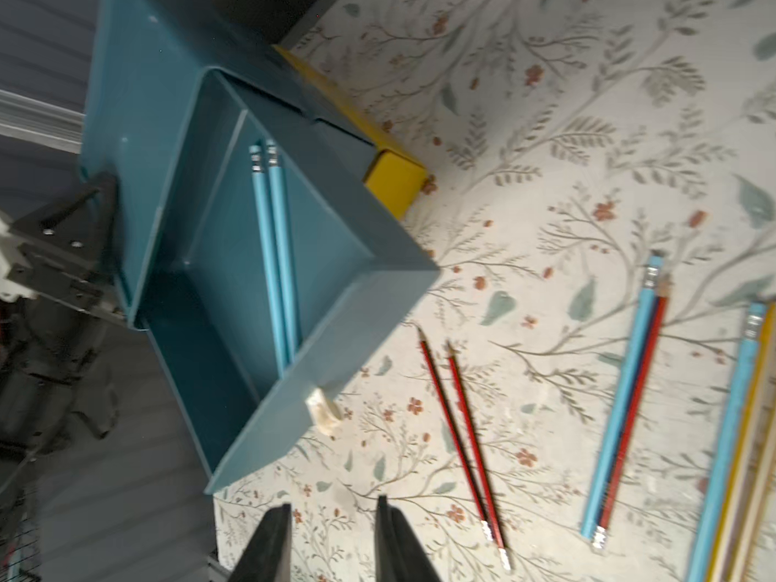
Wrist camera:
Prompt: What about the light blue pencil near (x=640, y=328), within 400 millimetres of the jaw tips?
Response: Yes.

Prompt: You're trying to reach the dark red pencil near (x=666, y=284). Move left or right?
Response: right

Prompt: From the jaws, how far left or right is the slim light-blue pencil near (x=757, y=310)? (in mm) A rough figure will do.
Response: right 233

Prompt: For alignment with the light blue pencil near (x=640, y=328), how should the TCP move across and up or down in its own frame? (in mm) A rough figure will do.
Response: right 197 / down 26

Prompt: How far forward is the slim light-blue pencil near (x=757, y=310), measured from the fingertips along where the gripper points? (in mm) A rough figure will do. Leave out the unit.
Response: 125

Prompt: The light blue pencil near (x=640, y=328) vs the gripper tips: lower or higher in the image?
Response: Higher.

